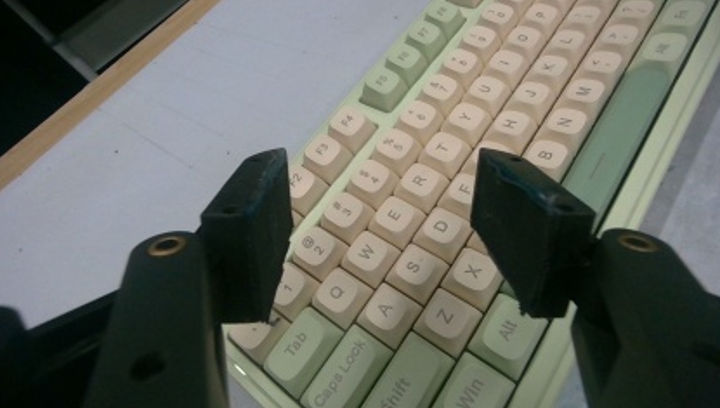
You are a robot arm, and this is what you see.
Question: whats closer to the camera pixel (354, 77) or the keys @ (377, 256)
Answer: The keys @ (377, 256).

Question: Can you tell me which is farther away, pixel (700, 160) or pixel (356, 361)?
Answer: Pixel (700, 160).

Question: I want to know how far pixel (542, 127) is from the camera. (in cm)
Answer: Roughly 15.7 cm.

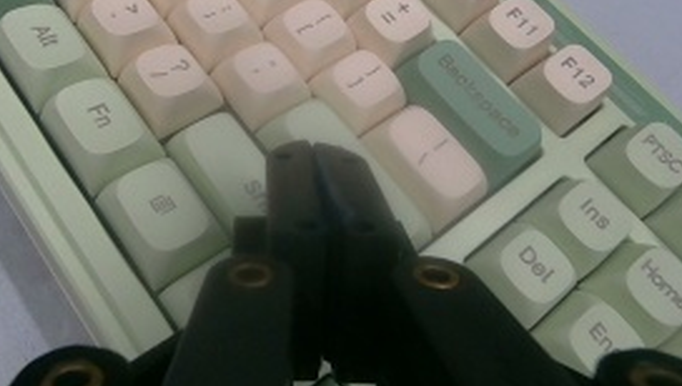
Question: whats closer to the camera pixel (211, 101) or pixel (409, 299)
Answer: Pixel (409, 299).

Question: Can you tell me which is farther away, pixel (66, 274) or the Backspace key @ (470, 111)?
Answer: The Backspace key @ (470, 111).

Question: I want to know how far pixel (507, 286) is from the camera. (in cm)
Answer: Roughly 11.8 cm.

